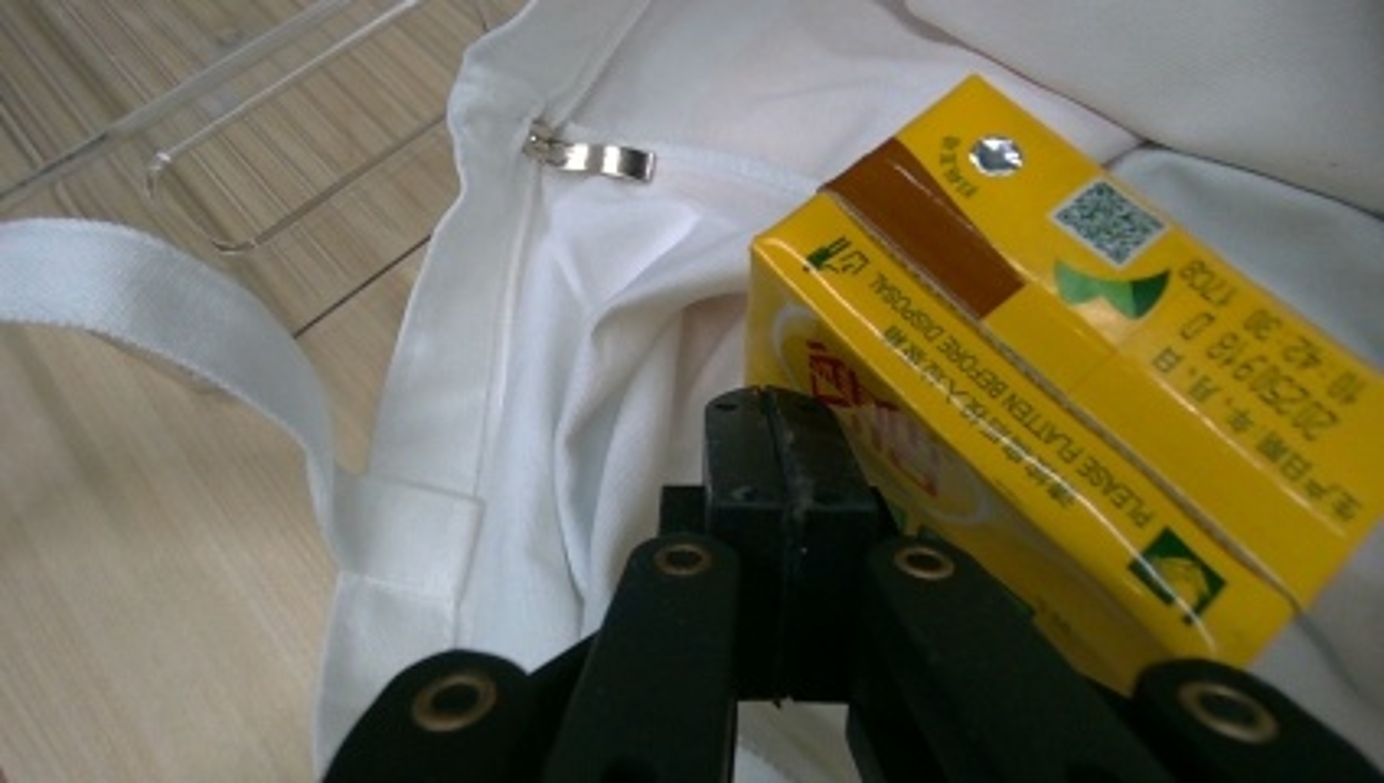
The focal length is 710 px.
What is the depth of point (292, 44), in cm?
25.7
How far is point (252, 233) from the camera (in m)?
0.222
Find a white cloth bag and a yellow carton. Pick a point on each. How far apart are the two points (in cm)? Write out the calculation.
White cloth bag: pixel (569, 353), depth ~ 16.3 cm
Yellow carton: pixel (1108, 415), depth ~ 9.5 cm
Difference across the image ~ 8.5 cm
Depth difference = 16.3 - 9.5 = 6.8 cm
Total distance = sqrt(difference across the image**2 + depth difference**2) = sqrt(8.5**2 + 6.8**2) = 10.9 cm
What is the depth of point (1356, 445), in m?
0.092
